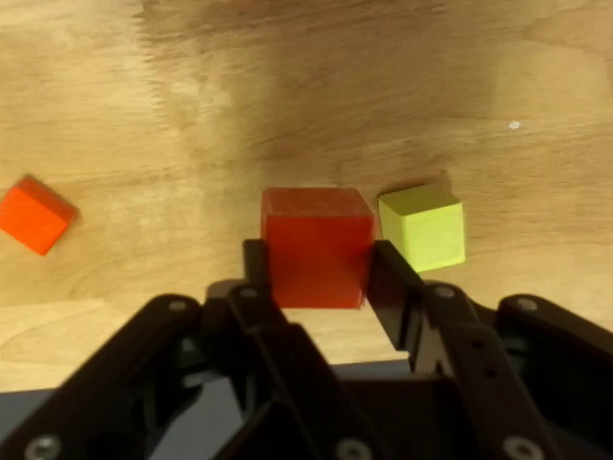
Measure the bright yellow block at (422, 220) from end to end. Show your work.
Actual span ≈ 4.2 cm
Endpoints: (415, 187), (433, 268)
Span in pixels = √((433 − 415)² + (268 − 187)²) = 83 px
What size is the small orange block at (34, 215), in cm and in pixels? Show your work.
Actual span ≈ 3.3 cm
Endpoints: (5, 195), (61, 234)
Span in pixels = √((61 − 5)² + (234 − 195)²) = 68 px
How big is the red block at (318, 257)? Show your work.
Actual span ≈ 4.4 cm
Endpoints: (318, 188), (318, 307)
Span in pixels = 307 − 188 = 119 px
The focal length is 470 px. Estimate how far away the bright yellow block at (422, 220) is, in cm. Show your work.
Depth = focal length × actual span / span in pixels = 470 × 4.2 / 83 = 23.8 cm
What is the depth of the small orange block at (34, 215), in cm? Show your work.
Depth = focal length × actual span / span in pixels = 470 × 3.3 / 68 = 22.8 cm
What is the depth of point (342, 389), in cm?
8.2
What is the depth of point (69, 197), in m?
0.25
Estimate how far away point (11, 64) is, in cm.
22.0
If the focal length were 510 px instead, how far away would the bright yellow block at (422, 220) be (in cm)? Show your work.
Depth = focal length × actual span / span in pixels = 510 × 4.2 / 83 = 25.8 cm
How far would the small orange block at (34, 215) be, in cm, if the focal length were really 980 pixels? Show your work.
Depth = focal length × actual span / span in pixels = 980 × 3.3 / 68 = 47.6 cm
